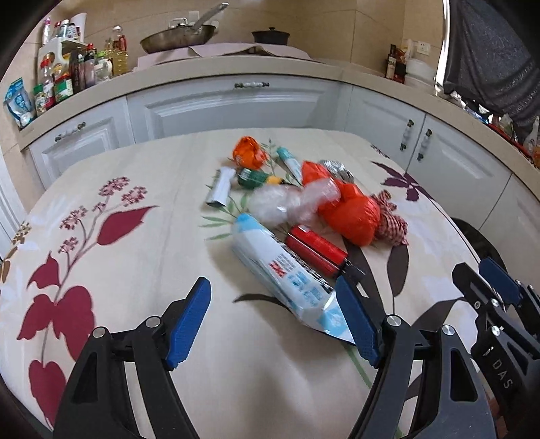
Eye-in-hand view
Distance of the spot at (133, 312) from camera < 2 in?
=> No
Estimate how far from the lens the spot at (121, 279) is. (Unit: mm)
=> 144 mm or so.
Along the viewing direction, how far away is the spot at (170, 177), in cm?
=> Estimated at 26.1 cm.
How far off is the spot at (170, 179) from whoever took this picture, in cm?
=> It's 25.7 cm away.
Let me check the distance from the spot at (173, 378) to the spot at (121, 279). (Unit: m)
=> They're about 0.099 m apart.
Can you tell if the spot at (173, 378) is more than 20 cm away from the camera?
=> No
